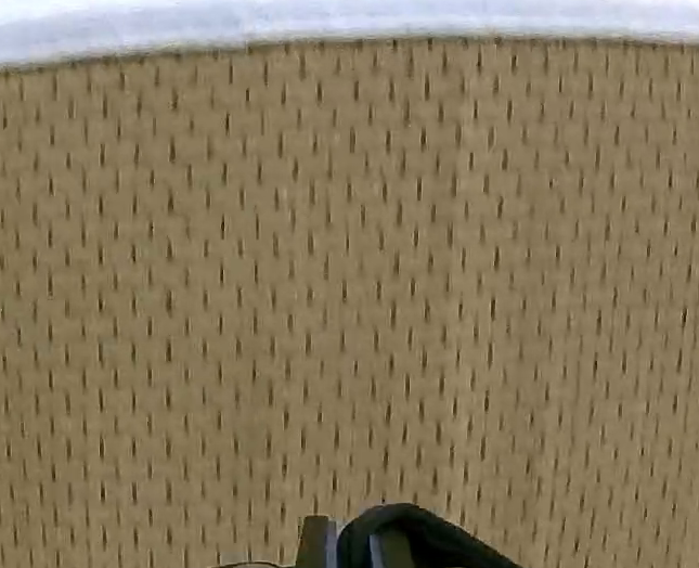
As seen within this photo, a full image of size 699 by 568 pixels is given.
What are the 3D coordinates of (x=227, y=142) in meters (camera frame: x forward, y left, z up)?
(0.290, 0.045, 0.052)

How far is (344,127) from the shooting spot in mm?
292

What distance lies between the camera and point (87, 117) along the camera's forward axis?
285 millimetres

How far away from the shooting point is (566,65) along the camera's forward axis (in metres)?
0.29

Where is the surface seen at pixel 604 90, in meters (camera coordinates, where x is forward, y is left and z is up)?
(0.298, -0.099, 0.077)

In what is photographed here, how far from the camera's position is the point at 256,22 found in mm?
293

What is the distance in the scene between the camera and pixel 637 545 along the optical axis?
342 mm

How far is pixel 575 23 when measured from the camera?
29.5cm

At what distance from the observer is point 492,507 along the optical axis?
329mm

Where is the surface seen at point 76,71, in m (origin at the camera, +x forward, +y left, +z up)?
(0.284, 0.102, 0.081)

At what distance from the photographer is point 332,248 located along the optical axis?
0.983 feet

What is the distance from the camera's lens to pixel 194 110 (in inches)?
11.34
